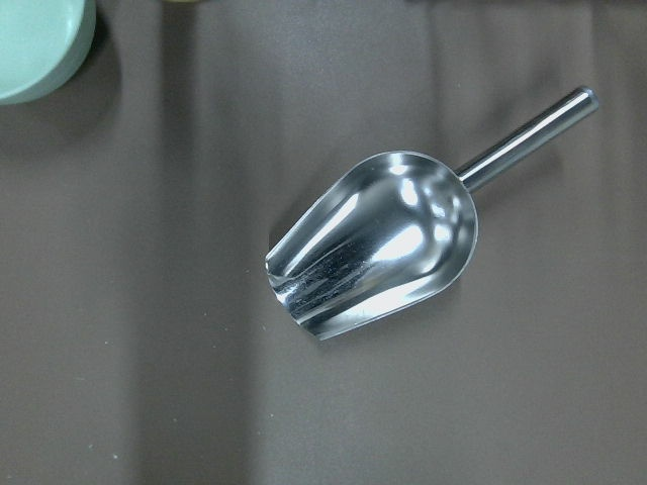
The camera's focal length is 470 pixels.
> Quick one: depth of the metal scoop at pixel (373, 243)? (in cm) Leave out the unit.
31.8
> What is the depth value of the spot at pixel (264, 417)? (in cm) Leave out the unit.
34.1
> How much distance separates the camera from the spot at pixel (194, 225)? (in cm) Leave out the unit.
34.0
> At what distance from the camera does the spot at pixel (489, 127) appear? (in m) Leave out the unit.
0.339
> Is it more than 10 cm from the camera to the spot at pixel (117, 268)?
Yes.
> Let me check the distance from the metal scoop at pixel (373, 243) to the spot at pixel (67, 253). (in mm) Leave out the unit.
222
